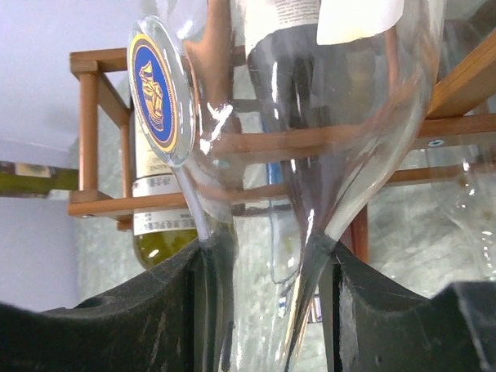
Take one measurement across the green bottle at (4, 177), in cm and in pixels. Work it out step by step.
Actual size ≈ 7.1 cm
Opposite edges: (3, 196), (6, 161)
Size in pixels = √((6 − 3)² + (196 − 161)²) = 35 px
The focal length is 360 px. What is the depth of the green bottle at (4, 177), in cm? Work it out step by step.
Distance from the camera = focal length × actual size ÷ size in pixels = 360 × 7.1 ÷ 35 = 73.0 cm
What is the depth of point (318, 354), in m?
0.382
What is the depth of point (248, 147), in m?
0.090
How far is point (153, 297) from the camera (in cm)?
7.7
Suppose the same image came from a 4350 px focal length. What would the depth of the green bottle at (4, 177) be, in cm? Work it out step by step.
Distance from the camera = focal length × actual size ÷ size in pixels = 4350 × 7.1 ÷ 35 = 882.4 cm
